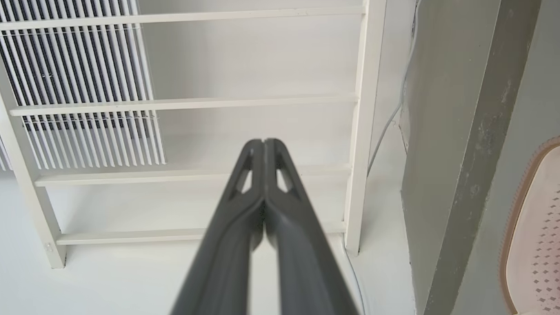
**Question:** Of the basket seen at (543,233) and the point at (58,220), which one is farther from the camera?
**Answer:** The point at (58,220) is further away.

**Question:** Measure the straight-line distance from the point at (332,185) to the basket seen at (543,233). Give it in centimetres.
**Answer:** roughly 48.5 centimetres

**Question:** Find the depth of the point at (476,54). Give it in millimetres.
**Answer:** Roughly 625 millimetres from the viewpoint.

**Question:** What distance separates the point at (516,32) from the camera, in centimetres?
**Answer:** It's about 58.2 centimetres away.

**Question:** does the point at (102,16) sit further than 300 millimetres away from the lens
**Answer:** Yes.

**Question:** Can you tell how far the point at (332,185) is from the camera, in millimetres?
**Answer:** Depth: 931 millimetres.

